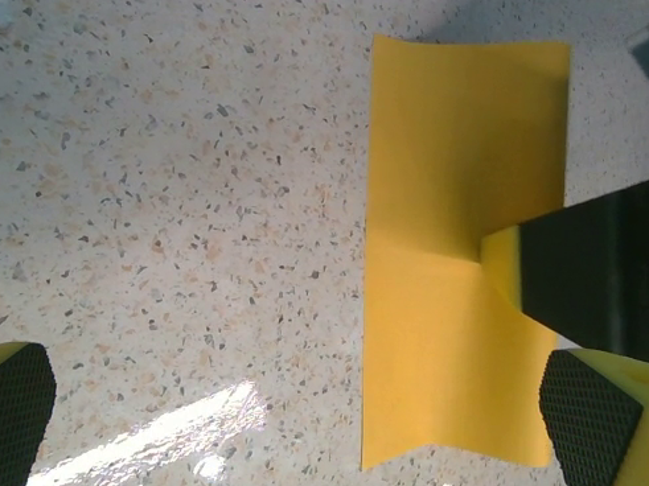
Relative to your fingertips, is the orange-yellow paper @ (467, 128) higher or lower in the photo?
Higher
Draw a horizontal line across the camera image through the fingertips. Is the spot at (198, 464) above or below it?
Below
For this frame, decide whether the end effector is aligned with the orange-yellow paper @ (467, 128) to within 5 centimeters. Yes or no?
No
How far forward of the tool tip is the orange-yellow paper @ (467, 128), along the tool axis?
17.2 centimeters
